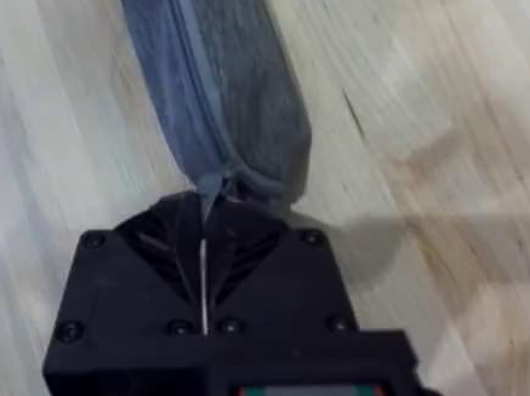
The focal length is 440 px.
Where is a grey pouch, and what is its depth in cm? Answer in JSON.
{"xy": [217, 76], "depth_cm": 21.1}
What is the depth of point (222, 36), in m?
0.218
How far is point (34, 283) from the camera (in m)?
0.341
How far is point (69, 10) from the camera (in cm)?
34.2
